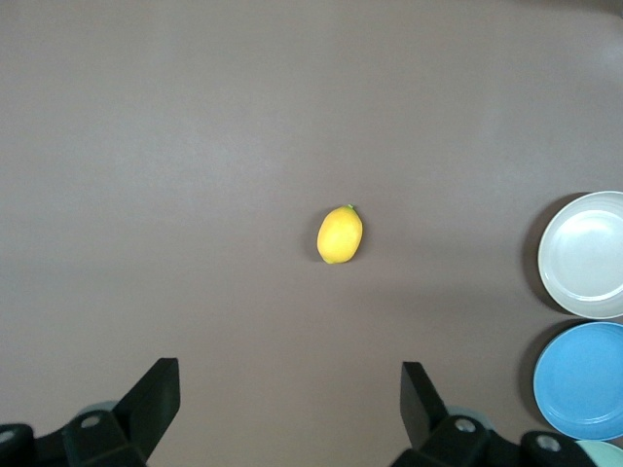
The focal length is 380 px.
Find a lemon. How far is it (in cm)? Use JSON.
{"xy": [341, 231], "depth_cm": 54.2}
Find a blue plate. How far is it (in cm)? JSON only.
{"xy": [578, 374], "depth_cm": 60.7}
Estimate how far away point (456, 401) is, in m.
0.62
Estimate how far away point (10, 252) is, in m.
0.62
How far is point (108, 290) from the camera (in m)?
0.62
